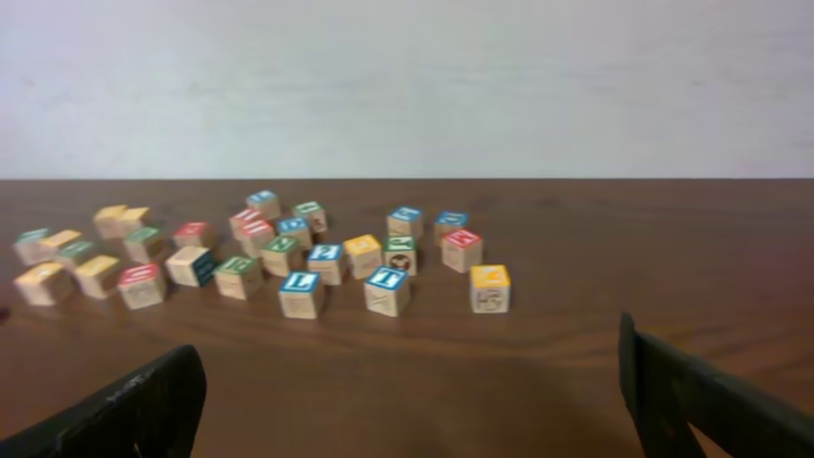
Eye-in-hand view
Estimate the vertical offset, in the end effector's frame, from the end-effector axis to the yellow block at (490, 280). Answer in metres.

down by 0.118

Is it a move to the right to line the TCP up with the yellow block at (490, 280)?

Yes

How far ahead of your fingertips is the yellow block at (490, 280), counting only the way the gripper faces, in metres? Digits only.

0.233

